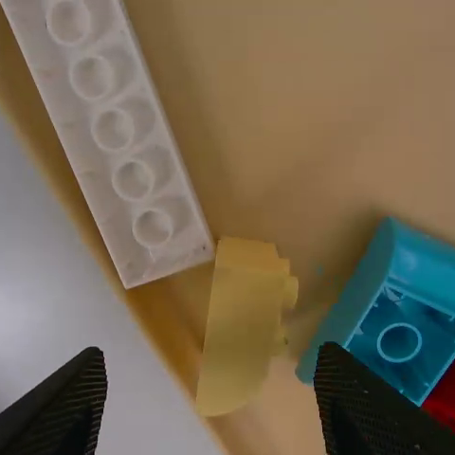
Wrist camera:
Q1. What is the maximum extent of the small yellow brick at [241, 323]? Reply in plain English.
A1. Roughly 54 mm at its longest.

Q2. Would you mind estimating how wide the small yellow brick at [241, 323] is? Reply in plain English.
A2. Somewhere near 23 mm.

